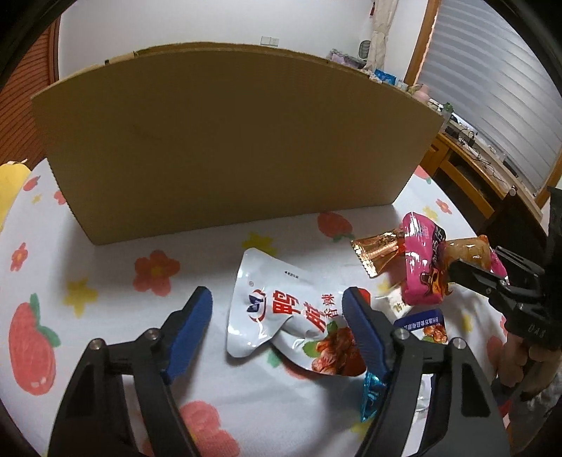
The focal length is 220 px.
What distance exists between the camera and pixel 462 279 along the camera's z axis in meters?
0.12

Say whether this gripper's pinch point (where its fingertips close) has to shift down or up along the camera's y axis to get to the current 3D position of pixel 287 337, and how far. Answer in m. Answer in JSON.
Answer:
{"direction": "down", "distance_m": 0.022}

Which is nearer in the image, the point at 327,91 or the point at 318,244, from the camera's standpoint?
the point at 327,91

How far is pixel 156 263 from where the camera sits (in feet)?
0.42

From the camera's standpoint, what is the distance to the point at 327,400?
0.09 meters

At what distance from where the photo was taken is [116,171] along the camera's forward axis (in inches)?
3.51

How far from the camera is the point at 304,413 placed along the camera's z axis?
0.09 m

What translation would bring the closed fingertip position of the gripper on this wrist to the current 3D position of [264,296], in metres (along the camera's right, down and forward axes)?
(-0.008, 0.001, -0.012)

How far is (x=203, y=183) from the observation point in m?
0.12

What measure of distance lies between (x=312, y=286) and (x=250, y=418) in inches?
3.70

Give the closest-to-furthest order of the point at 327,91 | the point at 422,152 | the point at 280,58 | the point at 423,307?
the point at 280,58 < the point at 327,91 < the point at 423,307 < the point at 422,152

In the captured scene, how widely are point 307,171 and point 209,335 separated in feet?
0.40

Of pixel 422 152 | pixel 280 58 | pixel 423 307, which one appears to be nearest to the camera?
pixel 280 58

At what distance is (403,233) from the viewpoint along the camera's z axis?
172mm

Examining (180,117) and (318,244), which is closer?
(180,117)

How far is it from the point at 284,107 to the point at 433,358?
0.13 meters

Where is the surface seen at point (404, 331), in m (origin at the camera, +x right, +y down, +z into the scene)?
(0.051, 0.040, 0.070)

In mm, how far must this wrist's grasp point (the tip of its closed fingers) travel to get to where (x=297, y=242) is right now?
46

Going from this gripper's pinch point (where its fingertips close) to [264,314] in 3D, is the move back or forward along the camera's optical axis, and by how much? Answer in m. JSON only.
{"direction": "back", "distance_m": 0.019}

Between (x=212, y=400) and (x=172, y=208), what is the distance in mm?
118

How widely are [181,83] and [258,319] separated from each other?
0.12 meters

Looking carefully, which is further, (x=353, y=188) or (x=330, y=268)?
(x=353, y=188)

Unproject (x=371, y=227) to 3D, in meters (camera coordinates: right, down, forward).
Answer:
(0.089, -0.005, 0.195)

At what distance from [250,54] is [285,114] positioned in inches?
1.53

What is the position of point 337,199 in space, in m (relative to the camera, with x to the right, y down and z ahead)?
(0.051, -0.030, 0.185)

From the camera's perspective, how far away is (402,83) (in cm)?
128.7

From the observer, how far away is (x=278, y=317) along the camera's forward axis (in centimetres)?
11.0
